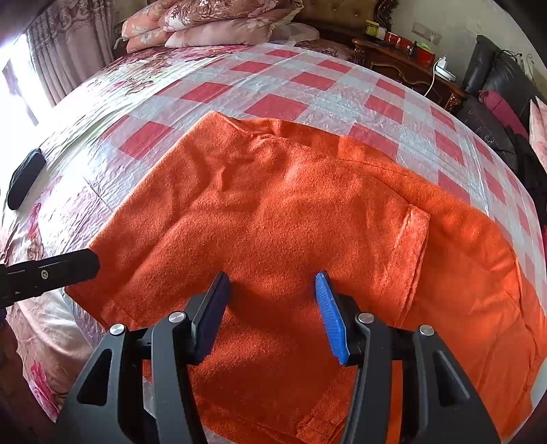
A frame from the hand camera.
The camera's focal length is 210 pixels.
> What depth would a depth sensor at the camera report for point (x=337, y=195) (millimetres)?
139
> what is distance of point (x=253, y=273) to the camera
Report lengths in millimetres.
120
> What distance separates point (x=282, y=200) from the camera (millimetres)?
140
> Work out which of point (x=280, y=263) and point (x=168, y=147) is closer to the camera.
point (x=280, y=263)
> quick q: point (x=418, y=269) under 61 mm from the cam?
nope
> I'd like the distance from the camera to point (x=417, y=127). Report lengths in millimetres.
219
